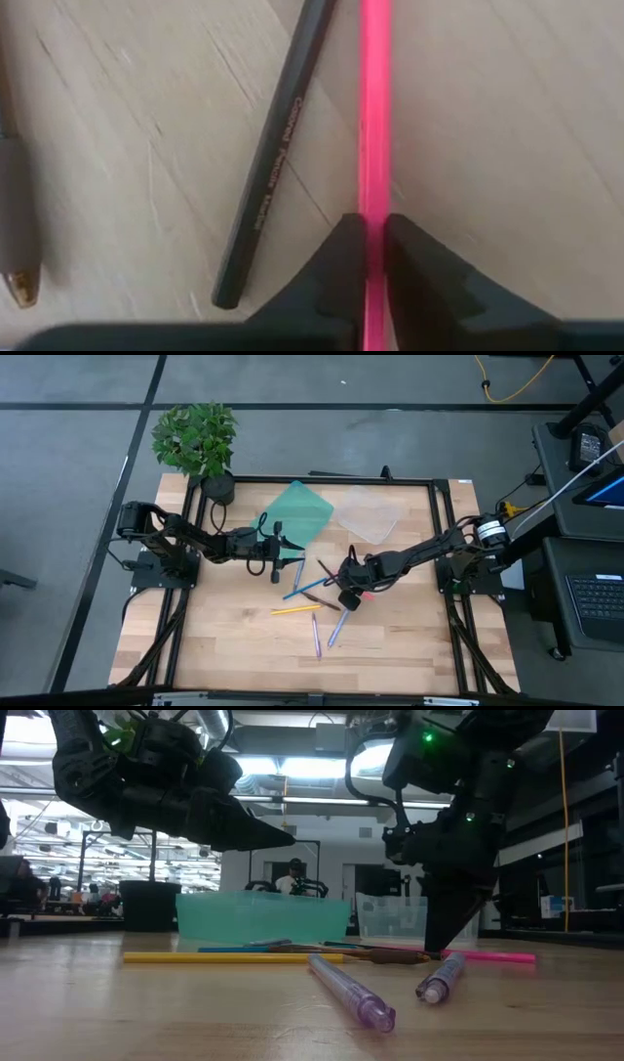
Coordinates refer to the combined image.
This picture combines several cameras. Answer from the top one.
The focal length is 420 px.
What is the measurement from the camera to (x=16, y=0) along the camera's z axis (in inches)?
4.60

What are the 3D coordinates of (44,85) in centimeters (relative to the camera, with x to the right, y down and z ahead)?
(-7.2, -2.4, 11.8)

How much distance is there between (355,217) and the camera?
0.100 meters

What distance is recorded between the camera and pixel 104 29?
0.374ft

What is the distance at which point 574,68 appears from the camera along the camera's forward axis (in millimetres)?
97

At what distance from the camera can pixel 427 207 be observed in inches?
4.11

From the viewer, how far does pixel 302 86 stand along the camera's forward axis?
0.105m

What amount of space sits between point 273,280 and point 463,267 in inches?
2.14

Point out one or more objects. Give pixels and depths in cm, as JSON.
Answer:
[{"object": "dark pencil", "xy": [279, 139], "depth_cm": 10.6}, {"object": "pink pen", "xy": [373, 75], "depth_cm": 10.1}]

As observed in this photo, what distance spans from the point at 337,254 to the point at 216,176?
47 mm

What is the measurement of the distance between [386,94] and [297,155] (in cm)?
2.7

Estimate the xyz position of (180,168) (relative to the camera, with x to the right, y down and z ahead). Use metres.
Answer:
(-0.034, -0.002, 0.114)

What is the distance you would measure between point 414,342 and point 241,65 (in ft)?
0.252

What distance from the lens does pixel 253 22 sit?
10.8 cm

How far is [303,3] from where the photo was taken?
4.13 inches
